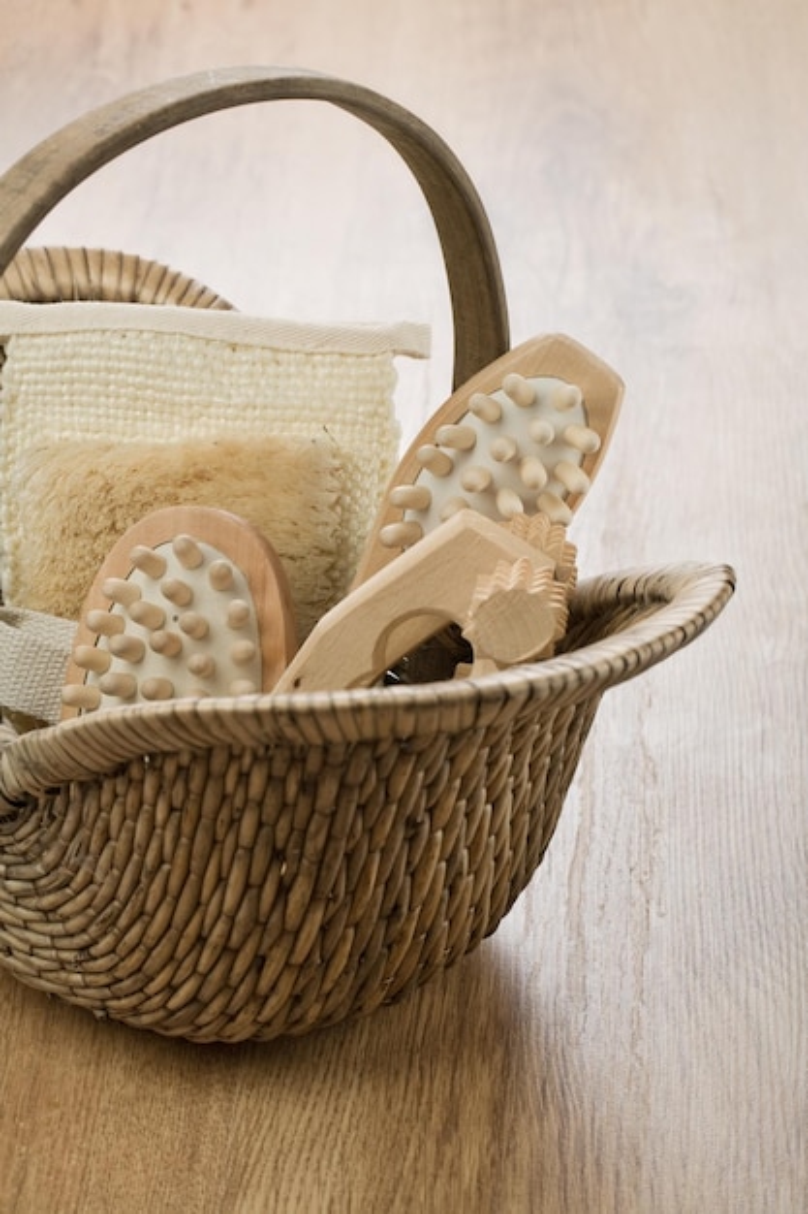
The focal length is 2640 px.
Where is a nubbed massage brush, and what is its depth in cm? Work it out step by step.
Location: (502, 447)
Opposite edges: (355, 578), (613, 371)
Size in the image = √((613 - 355)² + (578 - 371)²) = 331 px
Actual size ≈ 12.5 cm
Depth = focal length × actual size / size in the image = 2640 × 12.5 / 331 = 99.7 cm
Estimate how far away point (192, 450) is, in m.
1.060
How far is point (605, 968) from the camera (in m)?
1.041
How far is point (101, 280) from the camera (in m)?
1.153
